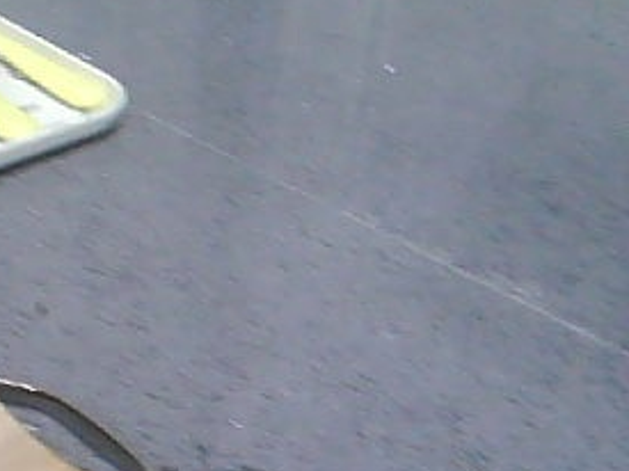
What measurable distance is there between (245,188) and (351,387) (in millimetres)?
146

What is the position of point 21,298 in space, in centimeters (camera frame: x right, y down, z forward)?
(-11.4, 2.4, 43.0)

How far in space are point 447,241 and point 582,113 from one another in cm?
18.1

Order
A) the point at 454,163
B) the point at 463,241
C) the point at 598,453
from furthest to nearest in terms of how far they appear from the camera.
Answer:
the point at 454,163 > the point at 463,241 > the point at 598,453

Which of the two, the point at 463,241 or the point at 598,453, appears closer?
the point at 598,453

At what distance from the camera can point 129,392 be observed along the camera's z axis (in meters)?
0.393

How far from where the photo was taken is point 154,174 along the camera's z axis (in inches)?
20.74

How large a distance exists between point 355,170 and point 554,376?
164 mm

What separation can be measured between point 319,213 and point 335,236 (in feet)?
0.066

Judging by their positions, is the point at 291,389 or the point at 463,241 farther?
the point at 463,241

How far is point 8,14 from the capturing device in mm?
666

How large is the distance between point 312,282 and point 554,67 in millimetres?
304

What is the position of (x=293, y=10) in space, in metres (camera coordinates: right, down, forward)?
(-0.014, -0.145, 0.733)

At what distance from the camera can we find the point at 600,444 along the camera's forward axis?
16.08 inches

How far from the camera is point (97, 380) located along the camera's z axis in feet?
1.299

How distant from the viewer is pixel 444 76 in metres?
0.675

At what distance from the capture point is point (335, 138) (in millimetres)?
586

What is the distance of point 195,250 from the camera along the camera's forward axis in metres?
0.476

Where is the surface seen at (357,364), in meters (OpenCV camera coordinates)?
(0.016, 0.049, 0.426)

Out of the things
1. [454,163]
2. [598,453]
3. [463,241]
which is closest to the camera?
[598,453]

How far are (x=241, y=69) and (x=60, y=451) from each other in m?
0.335

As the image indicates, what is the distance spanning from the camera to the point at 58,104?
1.855ft
